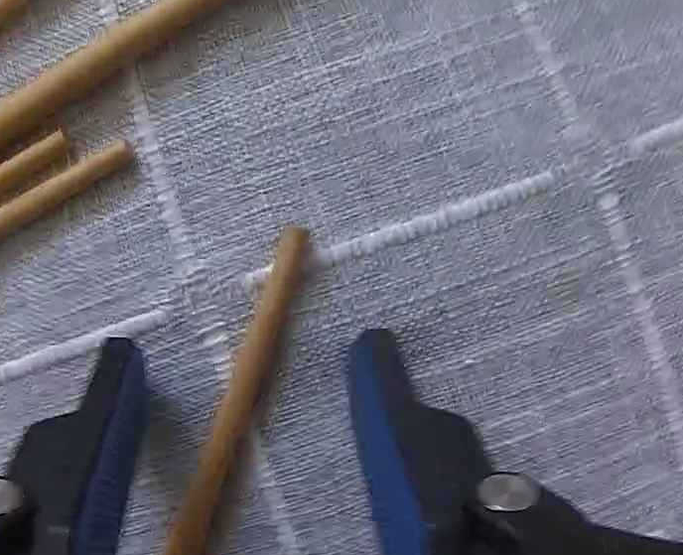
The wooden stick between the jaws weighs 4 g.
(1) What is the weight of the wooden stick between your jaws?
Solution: 4 g
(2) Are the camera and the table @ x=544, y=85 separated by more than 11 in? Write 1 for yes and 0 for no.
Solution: 0
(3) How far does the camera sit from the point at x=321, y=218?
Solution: About 4.9 in
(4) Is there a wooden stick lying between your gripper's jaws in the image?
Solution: Yes, a wooden stick lies between the jaws in the image.
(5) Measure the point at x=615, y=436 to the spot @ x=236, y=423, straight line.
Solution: About 2.6 in
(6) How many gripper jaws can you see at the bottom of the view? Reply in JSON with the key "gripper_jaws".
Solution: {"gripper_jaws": 2}
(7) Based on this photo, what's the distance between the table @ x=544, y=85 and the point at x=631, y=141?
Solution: About 0.7 in
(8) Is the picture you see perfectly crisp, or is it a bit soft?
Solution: The picture is a bit soft, with some blurring of fine detail.
